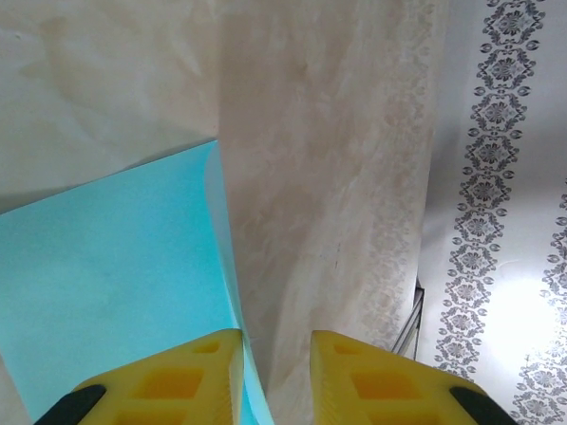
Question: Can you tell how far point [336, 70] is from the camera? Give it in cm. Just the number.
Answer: 24.3

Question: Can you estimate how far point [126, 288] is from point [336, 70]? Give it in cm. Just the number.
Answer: 18.7

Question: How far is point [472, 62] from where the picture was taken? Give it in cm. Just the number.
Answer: 55.0

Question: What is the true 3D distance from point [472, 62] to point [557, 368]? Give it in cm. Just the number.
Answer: 49.6

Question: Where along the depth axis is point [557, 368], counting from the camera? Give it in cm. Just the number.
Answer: 59.8

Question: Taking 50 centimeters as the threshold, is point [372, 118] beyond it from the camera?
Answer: no

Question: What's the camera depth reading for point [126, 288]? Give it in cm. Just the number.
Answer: 12.9

